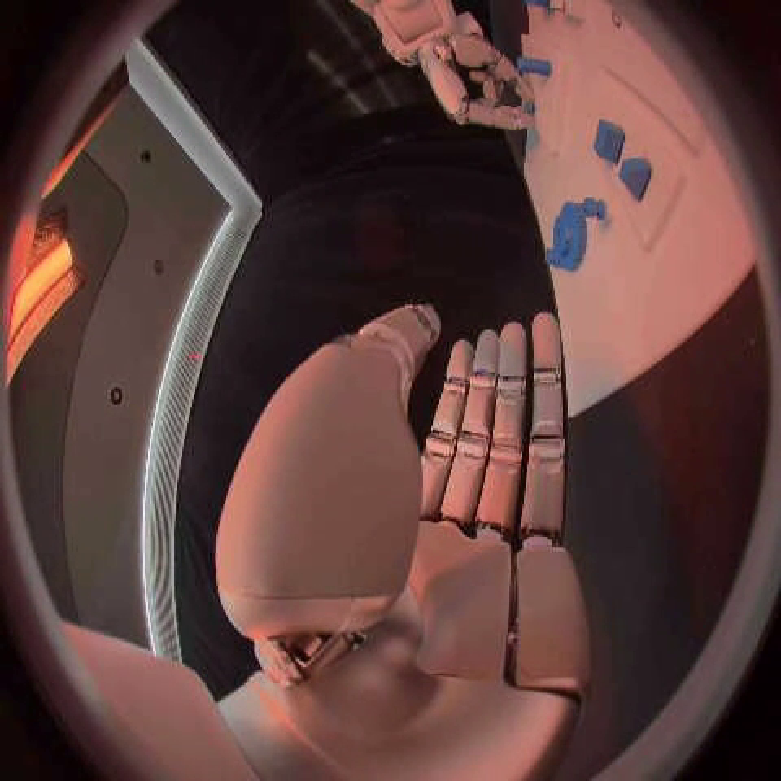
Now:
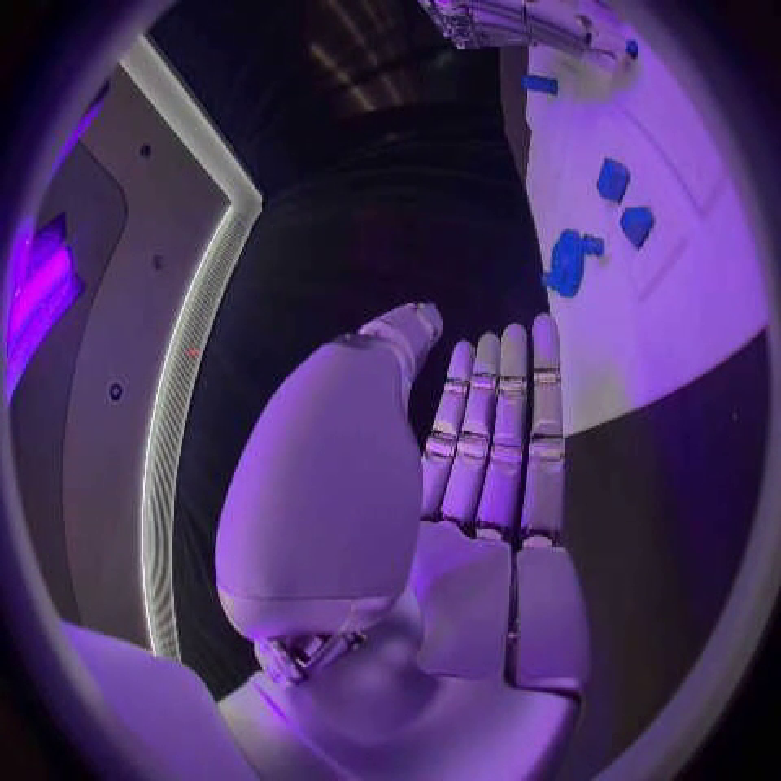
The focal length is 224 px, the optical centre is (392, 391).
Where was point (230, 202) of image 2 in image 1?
[229, 208]
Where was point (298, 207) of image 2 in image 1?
[298, 211]
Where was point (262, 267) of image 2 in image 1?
[263, 271]
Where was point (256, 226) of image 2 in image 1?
[256, 232]
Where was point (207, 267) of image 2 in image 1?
[208, 272]
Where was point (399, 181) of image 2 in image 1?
[398, 181]
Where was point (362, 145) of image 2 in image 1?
[360, 148]
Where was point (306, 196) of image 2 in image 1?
[306, 199]
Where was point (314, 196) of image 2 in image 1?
[314, 199]
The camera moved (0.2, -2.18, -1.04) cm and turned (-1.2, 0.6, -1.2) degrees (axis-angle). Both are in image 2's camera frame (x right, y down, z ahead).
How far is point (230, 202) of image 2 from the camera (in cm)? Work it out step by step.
Same point in image 1: (229, 208)
Lens distortion: too large to triangulate
Depth ≈ 110.4 cm
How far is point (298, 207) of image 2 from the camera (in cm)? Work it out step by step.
Same point in image 1: (298, 211)
Lens distortion: too large to triangulate
Depth ≈ 112.9 cm
